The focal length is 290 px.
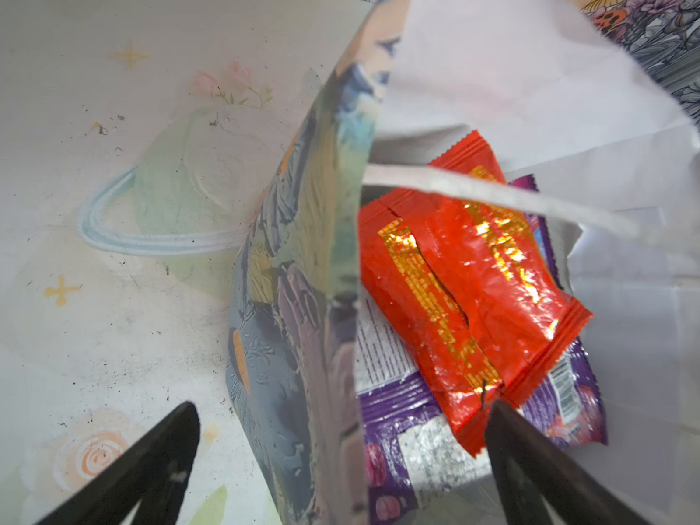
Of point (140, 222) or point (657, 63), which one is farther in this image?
point (657, 63)

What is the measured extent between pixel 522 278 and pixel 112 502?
146 mm

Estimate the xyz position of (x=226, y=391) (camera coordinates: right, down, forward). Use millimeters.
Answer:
(-117, 114, 280)

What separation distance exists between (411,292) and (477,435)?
0.06 meters

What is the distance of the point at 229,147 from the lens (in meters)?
0.30

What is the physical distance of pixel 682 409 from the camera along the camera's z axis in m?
0.14

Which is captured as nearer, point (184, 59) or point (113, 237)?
point (113, 237)

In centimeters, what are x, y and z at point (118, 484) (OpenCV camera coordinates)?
(-4.9, 4.4, 6.2)

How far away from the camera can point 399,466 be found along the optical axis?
0.419 ft

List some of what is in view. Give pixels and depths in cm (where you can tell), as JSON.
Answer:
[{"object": "purple crinkly plastic packet", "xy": [394, 405], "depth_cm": 12.5}, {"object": "thin white cord handle", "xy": [503, 193]}]

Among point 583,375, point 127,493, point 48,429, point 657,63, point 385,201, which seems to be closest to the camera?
point 127,493

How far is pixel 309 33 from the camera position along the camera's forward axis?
1.153ft

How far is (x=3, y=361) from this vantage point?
9.03 inches

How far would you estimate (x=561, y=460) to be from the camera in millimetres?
71

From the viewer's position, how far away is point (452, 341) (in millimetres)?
122

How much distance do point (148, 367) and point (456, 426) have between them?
0.26m

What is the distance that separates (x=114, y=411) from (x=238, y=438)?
0.11m

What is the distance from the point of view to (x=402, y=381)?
4.93 inches
